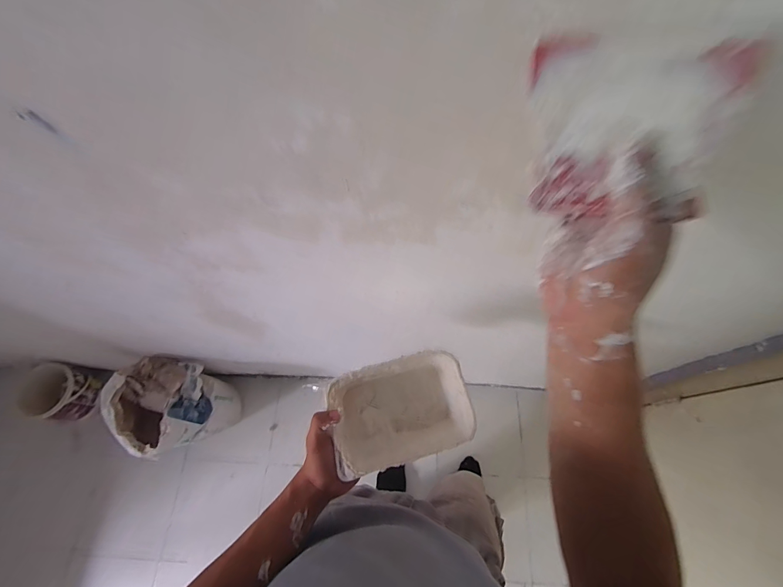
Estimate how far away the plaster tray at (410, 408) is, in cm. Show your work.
Edge pixels: (332, 434), (467, 393)
Real size ≈ 19.1 cm
Size in pixels = sqrt((467 - 332)^2 + (434 - 393)^2) = 141 px
Focal length ≈ 370 px
Distance from the camera = focal length * real size / size in pixels = 370 * 19.1 / 141 = 50.1 cm
